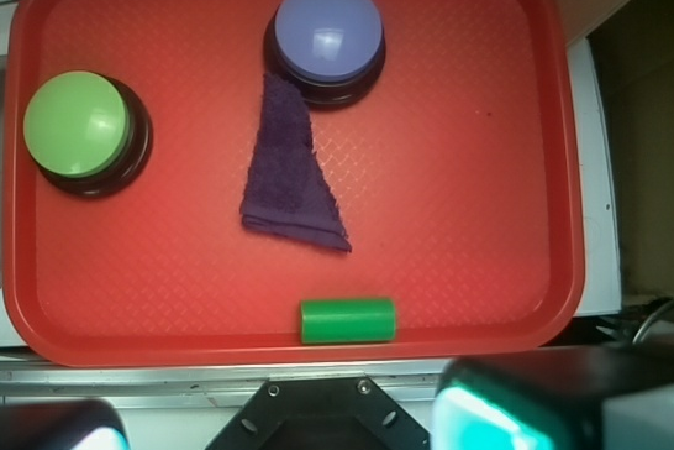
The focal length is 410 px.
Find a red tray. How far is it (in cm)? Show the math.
Position in the image: (465, 198)
Opposite edges: (4, 170), (578, 170)
Size in the image = 578 - 4 = 574 px
Actual size ≈ 40.3 cm
Distance = focal length × actual size / size in the image = 410 × 40.3 / 574 = 28.8 cm
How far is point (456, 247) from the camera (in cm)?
28.5
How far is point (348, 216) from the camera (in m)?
0.28
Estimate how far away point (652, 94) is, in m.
0.27
